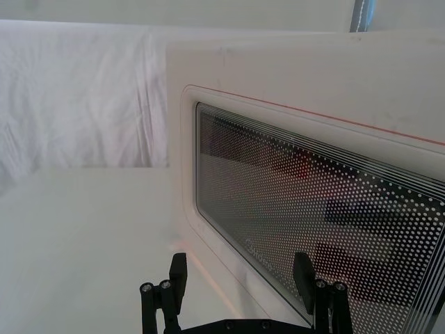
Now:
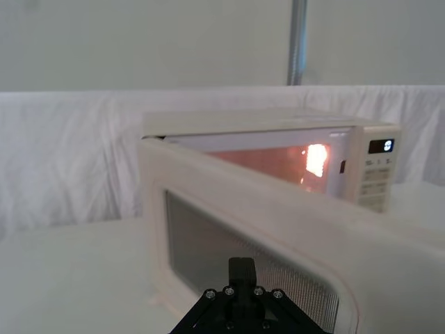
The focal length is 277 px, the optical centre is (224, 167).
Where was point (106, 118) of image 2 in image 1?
[142, 56]
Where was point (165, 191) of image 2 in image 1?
[196, 103]
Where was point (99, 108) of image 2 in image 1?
[136, 43]
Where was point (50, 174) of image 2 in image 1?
[83, 113]
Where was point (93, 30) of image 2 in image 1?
out of view
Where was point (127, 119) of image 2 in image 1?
[165, 58]
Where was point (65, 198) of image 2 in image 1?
[97, 141]
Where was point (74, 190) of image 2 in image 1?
[107, 133]
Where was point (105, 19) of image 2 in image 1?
out of view
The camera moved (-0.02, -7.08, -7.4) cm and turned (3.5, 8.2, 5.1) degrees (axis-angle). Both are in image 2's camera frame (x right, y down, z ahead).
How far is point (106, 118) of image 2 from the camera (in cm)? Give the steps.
Same point in image 1: (142, 56)
Lens distortion: small
With the camera's turn undone = (142, 56) rotated by (-3.5, -8.2, -5.1) degrees = (90, 79)
Parallax in y = 79 - 118 = -39 px
Pixels from centre = 79 - 167 = -88 px
Depth = (focal length · move down - pixels from centre · move ahead) / parallax = (277 · (-7.08) - (-88) · (-7.4)) / (-39) = (-1961.16 - 651.2) / (-39) = -2612.36 / (-39) = 67.0 cm
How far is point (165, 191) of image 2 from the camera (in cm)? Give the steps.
Same point in image 1: (196, 103)
Lens distortion: small
With the camera's turn undone = (196, 103) rotated by (-3.5, -8.2, -5.1) degrees = (151, 124)
Parallax in y = 124 - 191 = -67 px
Pixels from centre = 124 - 167 = -43 px
Depth = (focal length · move down - pixels from centre · move ahead) / parallax = (277 · (-7.08) - (-43) · (-7.4)) / (-67) = (-1961.16 - 318.2) / (-67) = -2279.36 / (-67) = 34.0 cm
